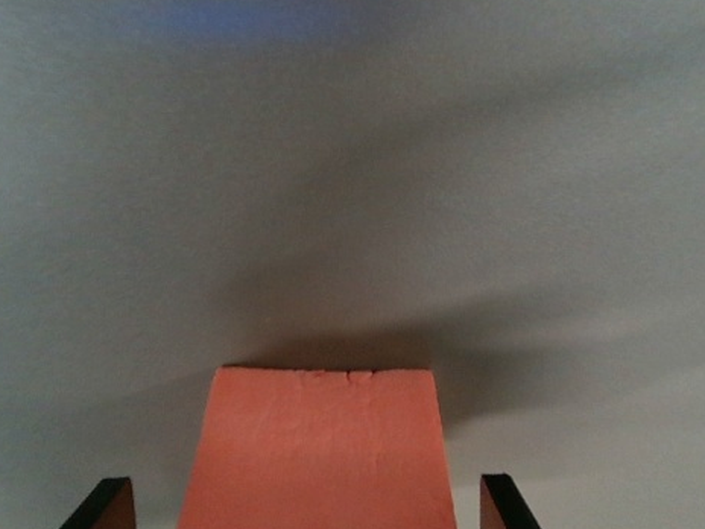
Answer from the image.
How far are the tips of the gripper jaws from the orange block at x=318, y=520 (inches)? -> 1.4 inches, roughly.
